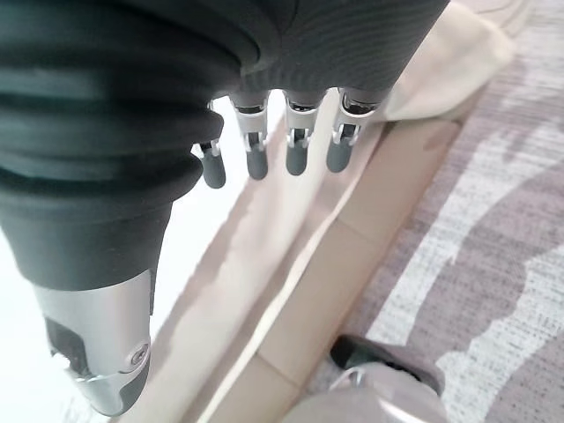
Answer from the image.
* **the spot at (x=369, y=71) z-depth:** 9.4 centimetres.
* **the spot at (x=29, y=362) observed depth:** 24.6 centimetres.
* **depth to the spot at (x=80, y=389):** 6.3 centimetres.
* **closer: the spot at (x=455, y=165) or the spot at (x=233, y=374):** The spot at (x=233, y=374).
* **depth at the spot at (x=414, y=92):** 38.1 centimetres.
* **the spot at (x=542, y=326) observed depth:** 44.8 centimetres.
* **the spot at (x=542, y=326) distance from the spot at (x=29, y=362):** 69.3 centimetres.
